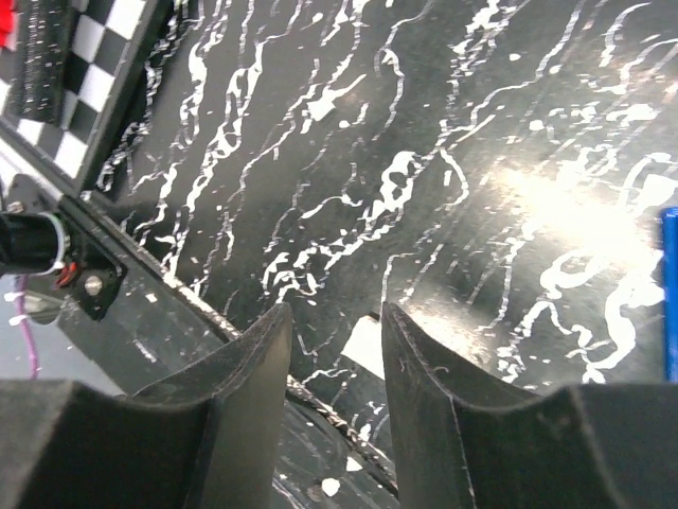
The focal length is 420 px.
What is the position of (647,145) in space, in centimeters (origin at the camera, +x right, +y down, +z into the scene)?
(18.6, -6.8, 24.7)

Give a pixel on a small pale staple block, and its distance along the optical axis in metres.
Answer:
(366,344), 0.299 metres

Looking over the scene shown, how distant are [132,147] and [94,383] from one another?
249 millimetres

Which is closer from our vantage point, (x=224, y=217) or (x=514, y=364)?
(x=514, y=364)

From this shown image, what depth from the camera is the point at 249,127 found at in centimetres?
35.5

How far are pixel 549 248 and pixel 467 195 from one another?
2.49 inches

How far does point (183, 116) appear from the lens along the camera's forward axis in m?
0.382

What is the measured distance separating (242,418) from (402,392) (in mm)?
40

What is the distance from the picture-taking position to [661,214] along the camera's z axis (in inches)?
9.66

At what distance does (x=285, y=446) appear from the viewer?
351mm

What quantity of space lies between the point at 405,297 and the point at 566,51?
19.3 centimetres

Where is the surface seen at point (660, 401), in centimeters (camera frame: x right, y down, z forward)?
(2.6, 1.1, 3.3)

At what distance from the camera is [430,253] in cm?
29.8

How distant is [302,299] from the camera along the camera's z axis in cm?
33.9

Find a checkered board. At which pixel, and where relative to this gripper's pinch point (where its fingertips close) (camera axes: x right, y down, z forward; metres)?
[96, 64], offset (-0.231, -0.206, 0.245)

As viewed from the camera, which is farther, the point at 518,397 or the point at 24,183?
the point at 24,183

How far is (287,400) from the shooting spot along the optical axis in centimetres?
35.0

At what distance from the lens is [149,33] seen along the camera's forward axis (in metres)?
0.378

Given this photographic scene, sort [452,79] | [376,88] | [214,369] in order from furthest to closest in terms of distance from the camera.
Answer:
[376,88] > [452,79] > [214,369]
